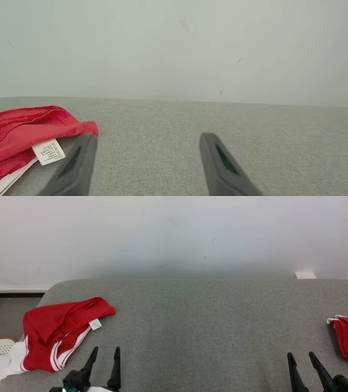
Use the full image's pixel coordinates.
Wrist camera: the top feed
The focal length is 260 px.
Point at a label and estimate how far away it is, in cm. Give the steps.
Pixel: (48, 151)
Edge pixels: (36, 156), (61, 147)
Apparent size = sqrt((61 - 36)^2 + (156 - 147)^2) = 27 px
Actual size ≈ 2.7 cm
Distance from the camera = focal length * actual size / apparent size = 260 * 2.7 / 27 = 26.0 cm
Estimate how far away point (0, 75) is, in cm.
67.2
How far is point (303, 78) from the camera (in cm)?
71.5
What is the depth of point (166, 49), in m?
0.657
